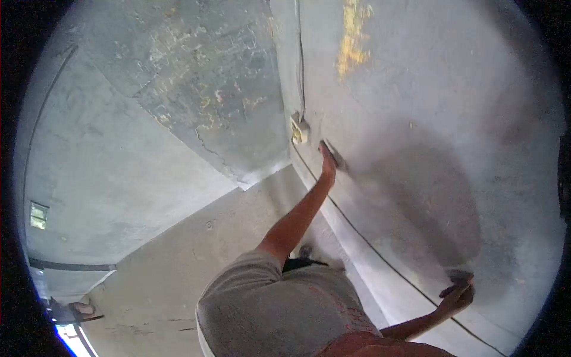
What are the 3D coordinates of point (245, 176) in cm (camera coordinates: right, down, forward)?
(-35.3, -0.1, 132.2)

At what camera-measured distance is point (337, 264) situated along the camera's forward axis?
4.586 ft

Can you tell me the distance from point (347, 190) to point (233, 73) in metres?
0.593

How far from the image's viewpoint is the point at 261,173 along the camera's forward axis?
1.423 m

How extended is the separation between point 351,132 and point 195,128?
600 millimetres

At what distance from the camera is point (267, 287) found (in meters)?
0.223

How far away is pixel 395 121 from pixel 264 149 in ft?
3.046

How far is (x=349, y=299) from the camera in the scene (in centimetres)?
32.5

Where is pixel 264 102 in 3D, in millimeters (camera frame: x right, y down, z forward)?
(-130, -327, 754)

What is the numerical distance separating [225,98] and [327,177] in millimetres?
476

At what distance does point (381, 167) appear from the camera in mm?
376

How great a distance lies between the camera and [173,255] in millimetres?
1312

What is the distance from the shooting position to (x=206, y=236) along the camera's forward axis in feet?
4.563

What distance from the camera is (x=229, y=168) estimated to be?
3.640 feet

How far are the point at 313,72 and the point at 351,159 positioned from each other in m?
0.265

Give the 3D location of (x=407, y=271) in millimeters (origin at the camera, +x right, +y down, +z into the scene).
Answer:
(370, 305, 448)

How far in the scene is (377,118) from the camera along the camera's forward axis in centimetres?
30.6
